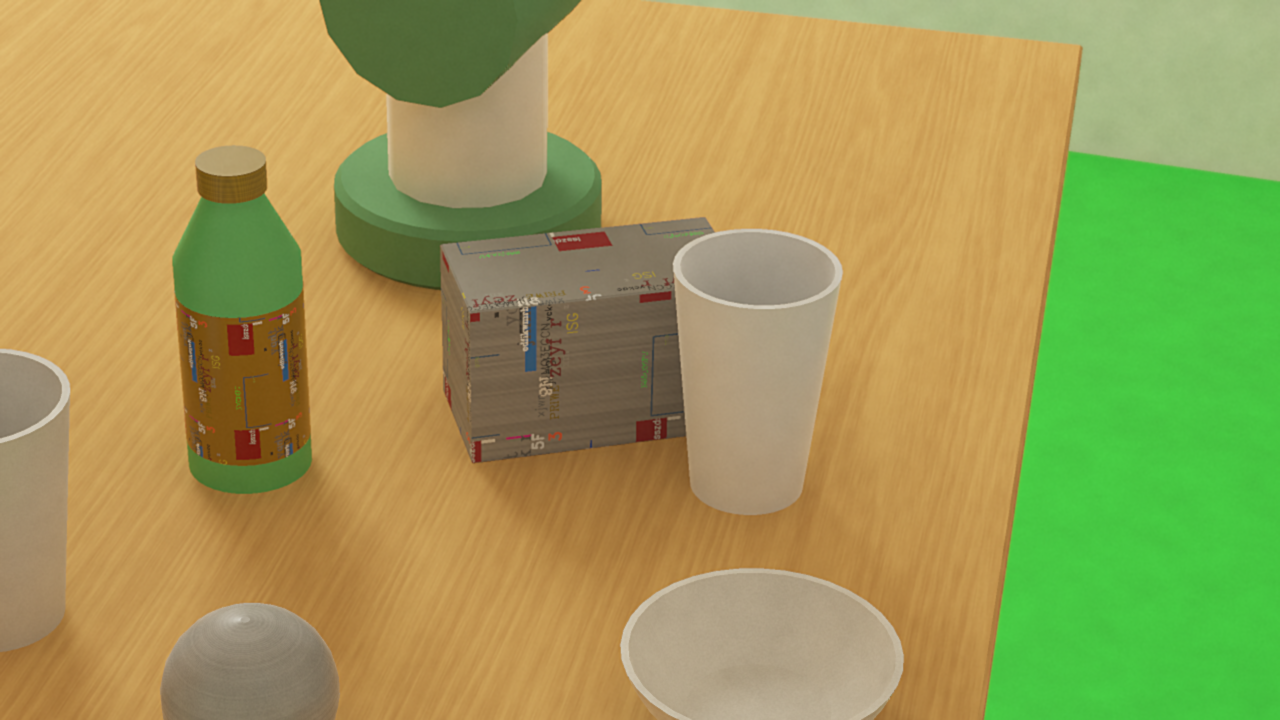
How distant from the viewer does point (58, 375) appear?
39.15 inches

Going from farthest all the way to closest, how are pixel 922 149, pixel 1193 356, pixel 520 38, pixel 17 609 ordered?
pixel 1193 356 > pixel 922 149 > pixel 520 38 > pixel 17 609

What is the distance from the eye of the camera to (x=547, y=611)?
41.01 inches

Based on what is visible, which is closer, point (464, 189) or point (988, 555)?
point (988, 555)

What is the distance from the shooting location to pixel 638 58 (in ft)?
5.058

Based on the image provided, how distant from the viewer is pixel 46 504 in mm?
984

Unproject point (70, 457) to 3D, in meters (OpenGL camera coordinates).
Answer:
(-0.259, -0.044, -1.135)

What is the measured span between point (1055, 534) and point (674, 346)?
1605 mm

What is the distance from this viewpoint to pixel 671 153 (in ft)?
4.677

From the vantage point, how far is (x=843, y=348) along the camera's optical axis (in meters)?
1.237

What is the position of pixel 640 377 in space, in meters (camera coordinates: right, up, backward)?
(0.000, -0.008, -1.139)

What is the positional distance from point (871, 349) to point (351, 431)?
26.4 cm

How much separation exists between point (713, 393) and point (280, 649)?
9.73 inches

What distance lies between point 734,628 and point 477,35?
1.151ft

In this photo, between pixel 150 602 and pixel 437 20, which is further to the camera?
pixel 437 20

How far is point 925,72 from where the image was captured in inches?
60.35

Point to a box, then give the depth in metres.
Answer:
[564, 338], 1.117 metres

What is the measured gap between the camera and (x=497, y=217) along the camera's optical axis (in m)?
1.275
